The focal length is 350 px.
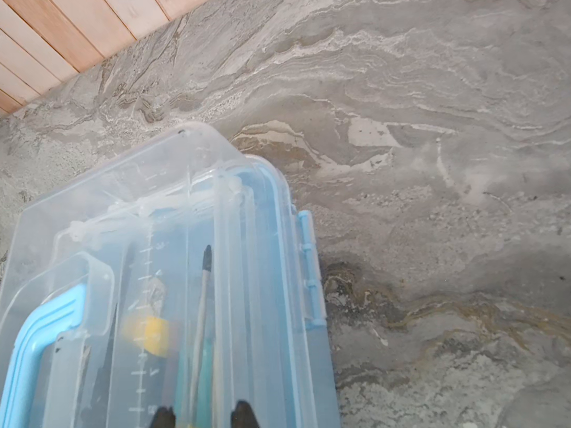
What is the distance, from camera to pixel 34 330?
0.130 m

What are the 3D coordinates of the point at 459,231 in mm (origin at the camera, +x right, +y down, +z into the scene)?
(87, 9, 214)

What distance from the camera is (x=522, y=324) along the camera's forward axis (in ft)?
0.621

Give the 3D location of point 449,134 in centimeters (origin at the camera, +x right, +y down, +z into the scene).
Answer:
(9.0, -4.3, 23.7)

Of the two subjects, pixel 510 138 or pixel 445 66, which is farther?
pixel 445 66

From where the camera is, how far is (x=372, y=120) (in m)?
0.260

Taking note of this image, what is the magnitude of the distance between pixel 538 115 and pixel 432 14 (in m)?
0.099

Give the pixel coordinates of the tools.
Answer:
(200, 310)

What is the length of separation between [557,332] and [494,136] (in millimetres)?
97

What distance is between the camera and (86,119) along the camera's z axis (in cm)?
42.9

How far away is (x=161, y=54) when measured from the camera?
0.404 m

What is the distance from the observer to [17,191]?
0.441 m

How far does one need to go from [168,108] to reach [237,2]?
0.128 metres

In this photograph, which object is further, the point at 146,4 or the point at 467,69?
the point at 146,4

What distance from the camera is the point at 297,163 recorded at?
0.269m

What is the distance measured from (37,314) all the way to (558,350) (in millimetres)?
228

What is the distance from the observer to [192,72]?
0.365m

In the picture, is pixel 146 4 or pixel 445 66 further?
pixel 146 4
